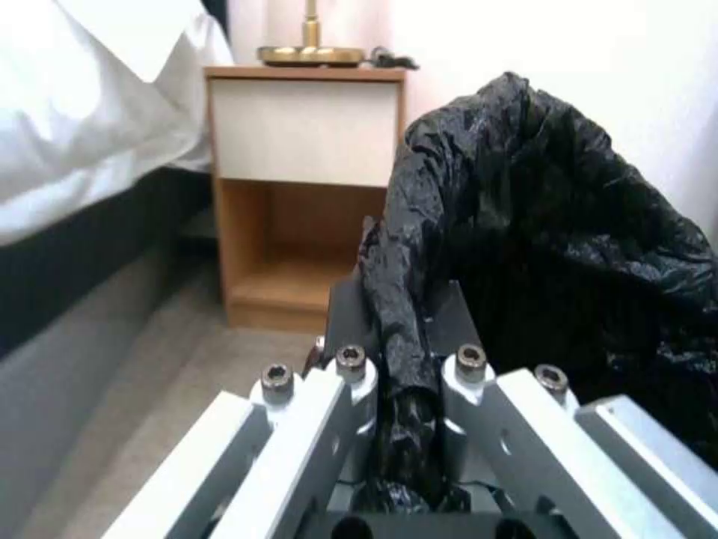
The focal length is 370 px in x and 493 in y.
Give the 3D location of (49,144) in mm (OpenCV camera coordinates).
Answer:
(-352, -107, 410)

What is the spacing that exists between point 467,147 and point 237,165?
66.4cm

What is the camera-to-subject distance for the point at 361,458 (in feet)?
0.334

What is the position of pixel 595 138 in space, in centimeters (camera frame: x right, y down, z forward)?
(11.3, -4.8, 17.6)

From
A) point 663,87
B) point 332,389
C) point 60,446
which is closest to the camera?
point 332,389

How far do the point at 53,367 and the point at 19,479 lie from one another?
0.370 feet

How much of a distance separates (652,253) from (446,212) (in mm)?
126

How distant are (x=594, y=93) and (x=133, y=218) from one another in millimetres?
1039

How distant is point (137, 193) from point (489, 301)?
2.066 feet

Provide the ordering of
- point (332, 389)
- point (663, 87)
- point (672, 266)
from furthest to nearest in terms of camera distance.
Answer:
1. point (663, 87)
2. point (672, 266)
3. point (332, 389)

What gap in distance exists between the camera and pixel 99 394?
0.654 m

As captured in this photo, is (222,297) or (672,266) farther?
(222,297)

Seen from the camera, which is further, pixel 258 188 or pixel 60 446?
pixel 258 188

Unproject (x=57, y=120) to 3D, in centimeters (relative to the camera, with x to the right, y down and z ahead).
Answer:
(-34.7, -12.9, 41.5)

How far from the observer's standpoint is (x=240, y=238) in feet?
2.821

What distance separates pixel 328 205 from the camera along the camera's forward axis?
1037 mm

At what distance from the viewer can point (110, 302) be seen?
68.8 cm

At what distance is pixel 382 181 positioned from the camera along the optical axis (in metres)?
0.711

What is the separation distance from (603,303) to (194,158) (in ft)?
2.364

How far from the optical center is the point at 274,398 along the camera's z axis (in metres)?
0.093

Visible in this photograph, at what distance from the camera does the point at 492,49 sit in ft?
2.969

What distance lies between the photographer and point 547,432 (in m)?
0.072

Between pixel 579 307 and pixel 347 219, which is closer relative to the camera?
pixel 579 307
